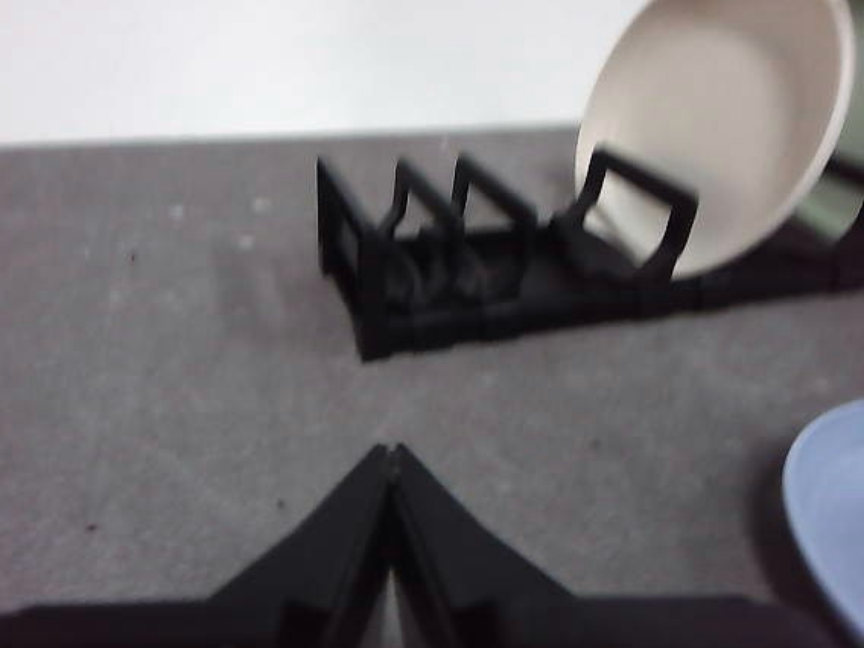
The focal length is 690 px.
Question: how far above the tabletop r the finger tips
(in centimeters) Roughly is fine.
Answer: about 12 centimeters

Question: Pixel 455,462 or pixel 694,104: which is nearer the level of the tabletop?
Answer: pixel 455,462

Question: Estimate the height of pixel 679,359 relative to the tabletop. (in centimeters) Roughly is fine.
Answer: about 0 centimeters

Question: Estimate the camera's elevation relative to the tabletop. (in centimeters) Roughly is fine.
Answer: about 21 centimeters

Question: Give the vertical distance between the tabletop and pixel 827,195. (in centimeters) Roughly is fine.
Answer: about 5 centimeters

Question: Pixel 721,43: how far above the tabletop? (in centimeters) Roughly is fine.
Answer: about 14 centimeters

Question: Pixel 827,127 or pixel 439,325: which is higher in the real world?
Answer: pixel 827,127

